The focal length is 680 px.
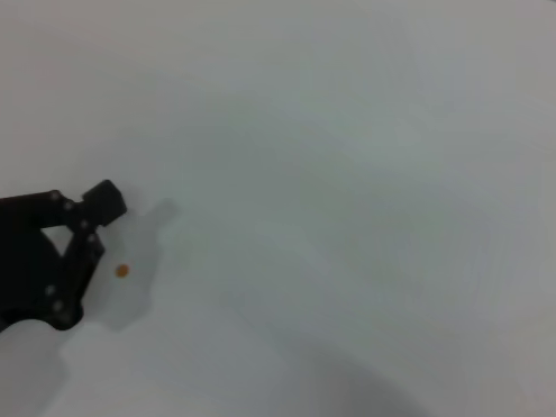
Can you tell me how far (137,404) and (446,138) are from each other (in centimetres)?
24.2

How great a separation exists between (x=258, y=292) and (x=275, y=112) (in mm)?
128

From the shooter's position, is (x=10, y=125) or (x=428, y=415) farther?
(x=10, y=125)

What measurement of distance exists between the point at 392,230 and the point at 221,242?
10.5 cm

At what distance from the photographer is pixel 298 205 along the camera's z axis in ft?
1.389

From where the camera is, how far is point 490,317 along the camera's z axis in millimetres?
366

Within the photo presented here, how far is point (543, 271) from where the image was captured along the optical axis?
0.372 metres

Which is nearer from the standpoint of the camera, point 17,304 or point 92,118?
point 17,304

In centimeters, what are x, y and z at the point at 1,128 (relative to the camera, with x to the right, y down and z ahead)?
(-19.8, -5.7, 50.2)

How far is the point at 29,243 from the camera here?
37.0cm

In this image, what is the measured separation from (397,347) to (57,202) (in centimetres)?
20.3

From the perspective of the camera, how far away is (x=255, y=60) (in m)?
0.484

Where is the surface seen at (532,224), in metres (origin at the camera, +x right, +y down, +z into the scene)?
(0.146, 0.009, 0.386)

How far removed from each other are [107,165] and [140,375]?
5.89 inches

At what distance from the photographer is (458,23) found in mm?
461

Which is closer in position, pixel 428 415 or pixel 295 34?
pixel 428 415

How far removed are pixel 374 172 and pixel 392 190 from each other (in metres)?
0.017

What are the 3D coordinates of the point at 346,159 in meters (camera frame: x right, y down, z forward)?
(0.044, -0.032, 0.431)

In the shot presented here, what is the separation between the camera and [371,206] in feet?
1.351

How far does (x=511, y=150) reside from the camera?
41.0cm

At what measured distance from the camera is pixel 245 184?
0.439 m
